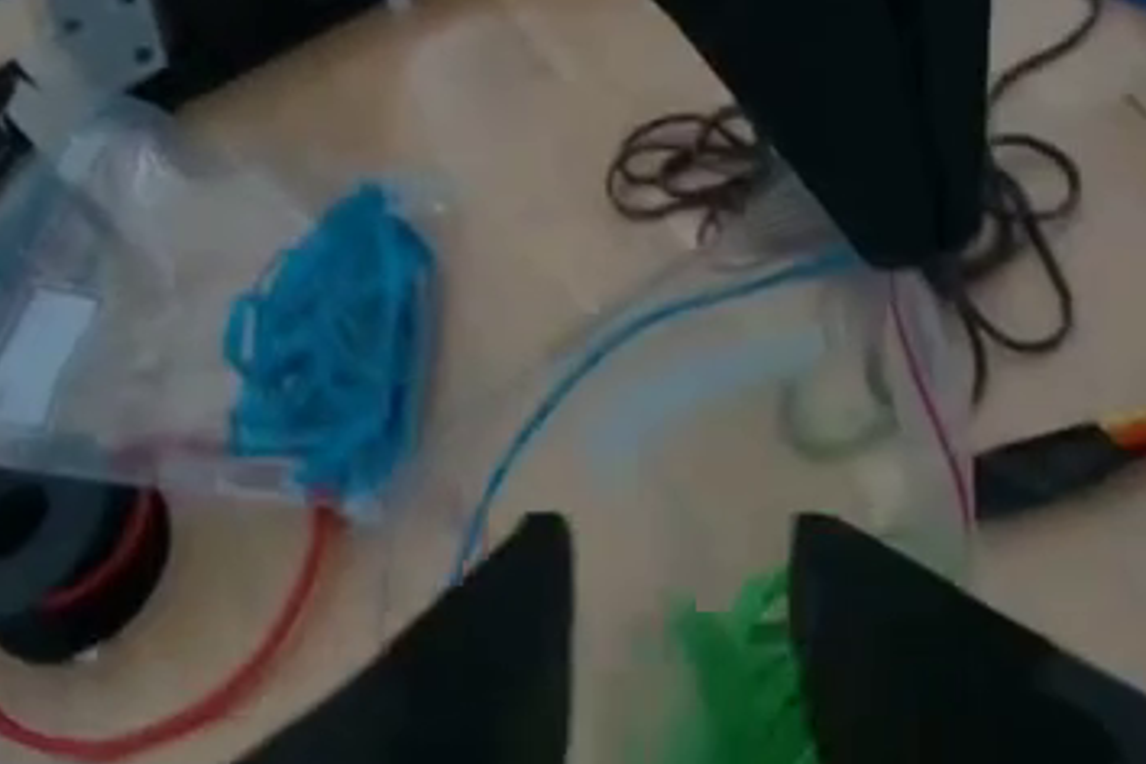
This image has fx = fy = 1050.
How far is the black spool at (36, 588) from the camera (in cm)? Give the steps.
True span ≈ 6.0 cm
Edge pixels: (26, 661), (52, 475)
Span in the image = √((52 - 26)² + (661 - 475)²) = 188 px
Distance from the camera = focal length × true span / span in the image = 1050 × 6.0 / 188 = 33.5 cm
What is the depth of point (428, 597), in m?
0.307
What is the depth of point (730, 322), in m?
0.335
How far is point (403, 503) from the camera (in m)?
0.328
